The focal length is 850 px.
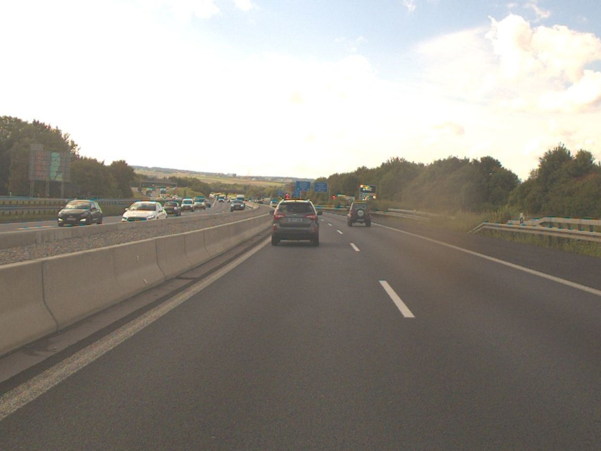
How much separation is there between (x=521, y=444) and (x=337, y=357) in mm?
3447

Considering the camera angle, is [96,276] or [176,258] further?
[176,258]

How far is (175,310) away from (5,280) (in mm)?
3623

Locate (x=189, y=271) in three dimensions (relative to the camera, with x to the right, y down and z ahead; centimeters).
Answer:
(-263, 103, 2036)

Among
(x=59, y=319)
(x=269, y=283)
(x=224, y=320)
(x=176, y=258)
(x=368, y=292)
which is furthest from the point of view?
(x=176, y=258)

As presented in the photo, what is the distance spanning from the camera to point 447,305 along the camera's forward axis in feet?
43.7

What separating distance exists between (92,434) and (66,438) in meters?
0.22

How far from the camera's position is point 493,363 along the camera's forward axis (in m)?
8.37

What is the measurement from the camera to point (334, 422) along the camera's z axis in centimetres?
613

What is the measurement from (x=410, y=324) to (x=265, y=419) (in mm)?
5215

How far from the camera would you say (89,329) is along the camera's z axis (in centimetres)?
1090

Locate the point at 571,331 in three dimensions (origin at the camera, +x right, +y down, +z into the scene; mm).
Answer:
(3419, 1281, 10629)

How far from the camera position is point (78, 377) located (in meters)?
7.66

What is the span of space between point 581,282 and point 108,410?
42.8ft

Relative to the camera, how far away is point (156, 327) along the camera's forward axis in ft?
35.2

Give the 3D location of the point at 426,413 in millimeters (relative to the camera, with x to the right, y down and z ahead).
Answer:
(951, 1343, 6380)

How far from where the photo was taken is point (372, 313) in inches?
482

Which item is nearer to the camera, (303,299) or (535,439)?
(535,439)

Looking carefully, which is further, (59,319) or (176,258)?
(176,258)

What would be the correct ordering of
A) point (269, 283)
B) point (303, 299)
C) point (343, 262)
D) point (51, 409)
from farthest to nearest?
point (343, 262) > point (269, 283) > point (303, 299) > point (51, 409)

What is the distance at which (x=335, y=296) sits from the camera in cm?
1475

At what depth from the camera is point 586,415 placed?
633cm

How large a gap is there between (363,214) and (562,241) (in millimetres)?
26862
